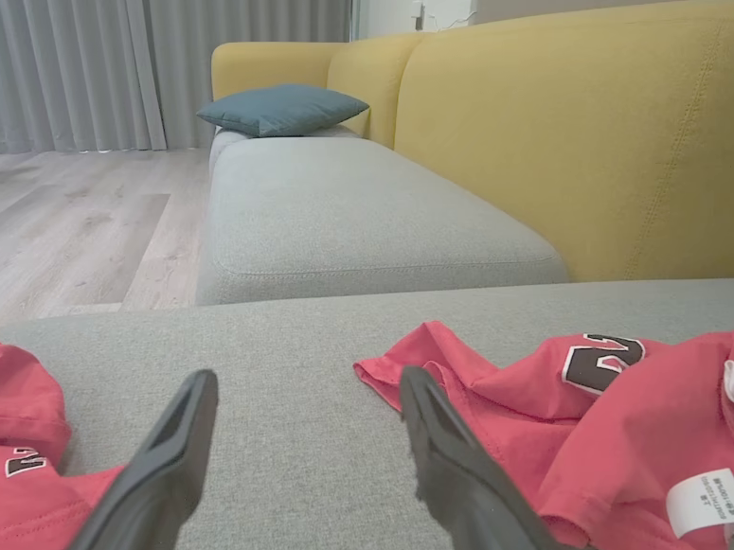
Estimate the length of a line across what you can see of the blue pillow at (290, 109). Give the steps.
Physical size ≈ 66.7 cm
Edges: (197, 112), (368, 108)
Apparent size = sqrt((368 - 197)^2 + (112 - 108)^2) = 171 px
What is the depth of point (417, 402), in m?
0.094
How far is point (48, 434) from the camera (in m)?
0.253
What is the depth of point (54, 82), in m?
3.197
